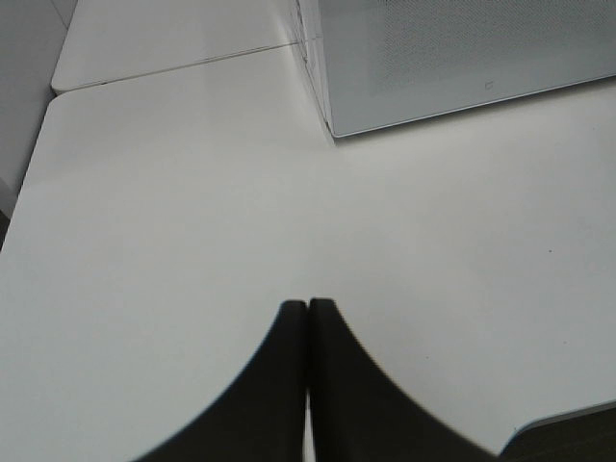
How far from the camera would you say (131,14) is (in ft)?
2.753

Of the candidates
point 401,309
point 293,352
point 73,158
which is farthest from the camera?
point 73,158

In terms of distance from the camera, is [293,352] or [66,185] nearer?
[293,352]

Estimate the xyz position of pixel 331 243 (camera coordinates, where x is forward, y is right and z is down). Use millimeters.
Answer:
(452, 24, 32)

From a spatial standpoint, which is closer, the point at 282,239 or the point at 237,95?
the point at 282,239

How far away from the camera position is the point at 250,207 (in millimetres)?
500

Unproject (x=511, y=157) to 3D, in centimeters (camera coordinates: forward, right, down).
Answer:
(48.9, 21.0, -5.4)

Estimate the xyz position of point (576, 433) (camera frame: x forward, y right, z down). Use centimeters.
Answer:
(33.3, 18.8, 15.6)

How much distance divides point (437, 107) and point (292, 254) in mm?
232

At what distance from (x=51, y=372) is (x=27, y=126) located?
0.368 m

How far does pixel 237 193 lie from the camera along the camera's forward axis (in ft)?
1.694

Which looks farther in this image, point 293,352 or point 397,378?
point 397,378

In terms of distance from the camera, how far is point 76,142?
0.622 meters

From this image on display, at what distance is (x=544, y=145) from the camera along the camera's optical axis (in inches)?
19.42

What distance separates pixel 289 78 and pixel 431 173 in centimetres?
25.7

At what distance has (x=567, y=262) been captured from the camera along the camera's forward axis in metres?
0.403

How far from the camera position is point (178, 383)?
0.386m

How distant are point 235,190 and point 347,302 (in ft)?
0.621

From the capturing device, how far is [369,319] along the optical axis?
1.300 feet

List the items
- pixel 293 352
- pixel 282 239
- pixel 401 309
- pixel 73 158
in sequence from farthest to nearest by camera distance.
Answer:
pixel 73 158, pixel 282 239, pixel 401 309, pixel 293 352

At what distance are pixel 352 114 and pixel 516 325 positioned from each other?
0.869ft

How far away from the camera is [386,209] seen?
470 millimetres

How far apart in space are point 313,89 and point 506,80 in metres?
0.231
